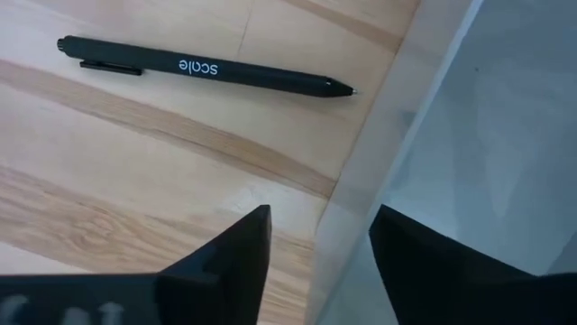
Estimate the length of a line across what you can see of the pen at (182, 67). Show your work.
Actual span ≈ 14.9 cm
Endpoints: (57, 48), (352, 94)
Apparent span = √((352 − 57)² + (94 − 48)²) = 299 px
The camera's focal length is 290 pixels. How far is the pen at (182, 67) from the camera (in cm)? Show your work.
Depth = focal length × actual span ÷ apparent span = 290 × 14.9 ÷ 299 = 14.5 cm
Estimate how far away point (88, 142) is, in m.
0.157
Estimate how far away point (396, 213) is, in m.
0.095
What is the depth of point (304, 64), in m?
0.146
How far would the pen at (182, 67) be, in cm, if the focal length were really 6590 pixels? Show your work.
Depth = focal length × actual span ÷ apparent span = 6590 × 14.9 ÷ 299 = 328.4 cm
